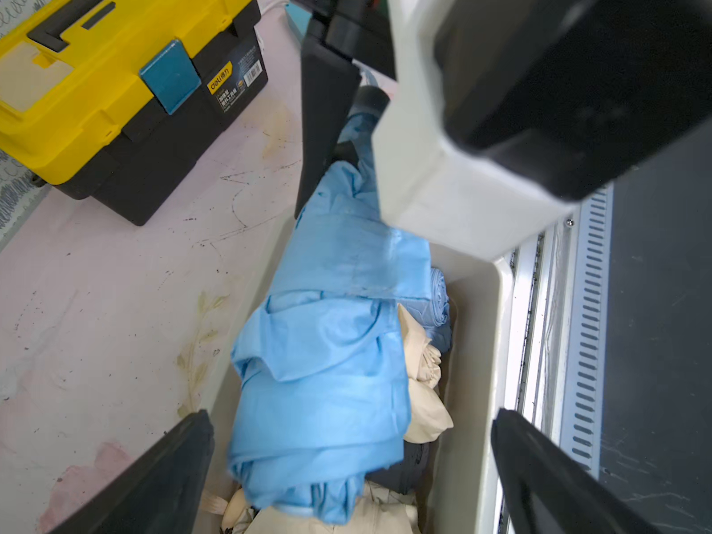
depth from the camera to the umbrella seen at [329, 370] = 9.0 centimetres
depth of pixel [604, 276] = 38.8 centimetres
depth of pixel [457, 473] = 24.8 centimetres
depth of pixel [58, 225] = 45.9 centimetres
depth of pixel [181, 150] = 44.2 centimetres
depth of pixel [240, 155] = 48.8 centimetres
